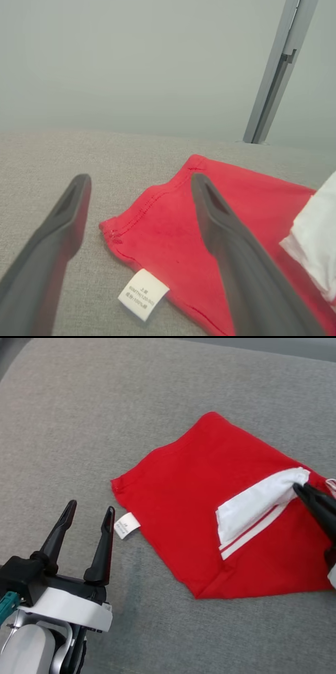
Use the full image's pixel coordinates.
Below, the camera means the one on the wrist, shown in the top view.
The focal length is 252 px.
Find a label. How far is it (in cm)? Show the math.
Pixel: (143, 294)
Endpoints: (130, 310), (155, 278)
Apparent size = sqrt((155 - 130)**2 + (310 - 278)**2) = 41 px
Actual size ~ 2.8 cm
Distance = focal length * actual size / apparent size = 252 * 2.8 / 41 = 17.2 cm
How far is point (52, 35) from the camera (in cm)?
61.3
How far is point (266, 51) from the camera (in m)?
0.62
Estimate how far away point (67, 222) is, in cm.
7.9
